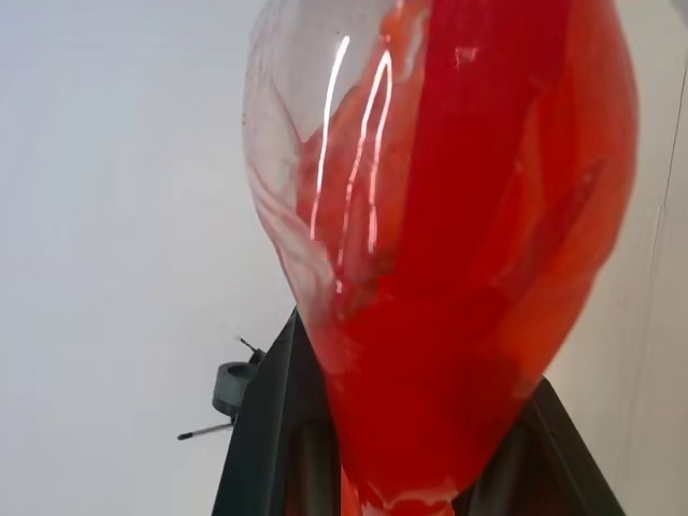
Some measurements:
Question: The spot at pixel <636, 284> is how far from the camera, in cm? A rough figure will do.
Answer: 22

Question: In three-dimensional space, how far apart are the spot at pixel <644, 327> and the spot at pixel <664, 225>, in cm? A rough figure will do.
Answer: 6

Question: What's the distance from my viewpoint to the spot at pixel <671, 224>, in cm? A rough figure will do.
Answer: 22

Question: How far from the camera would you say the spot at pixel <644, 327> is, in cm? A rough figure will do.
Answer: 22

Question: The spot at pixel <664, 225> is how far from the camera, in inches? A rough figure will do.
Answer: 9

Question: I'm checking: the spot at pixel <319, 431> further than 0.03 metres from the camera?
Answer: Yes.

